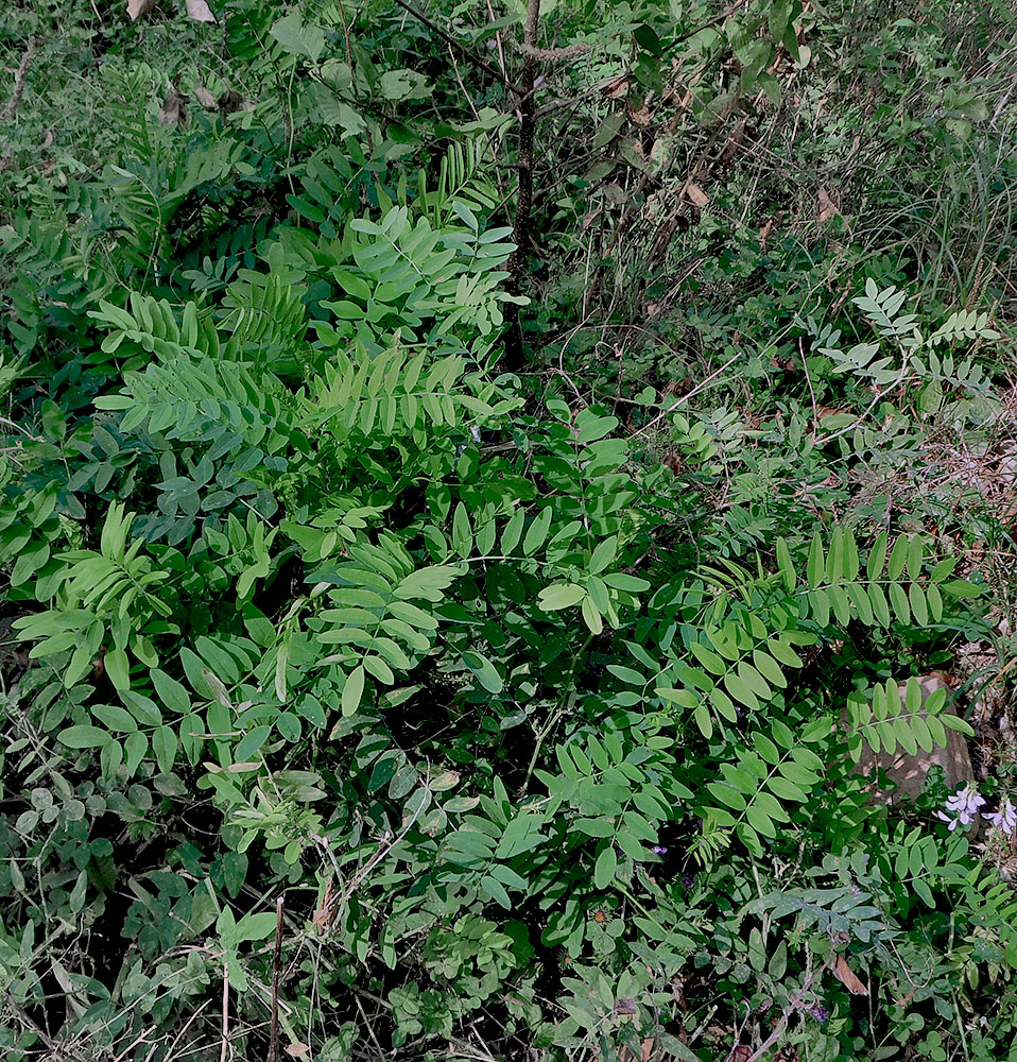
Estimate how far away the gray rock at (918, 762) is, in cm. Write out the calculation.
Edges: (919, 677), (951, 789)
Physical span ≈ 28.3 cm
Apparent span = sqrt((951 - 919)^2 + (789 - 677)^2) = 116 px
Focal length ≈ 950 px
Distance from the camera = focal length * physical span / apparent span = 950 * 28.3 / 116 = 231.8 cm
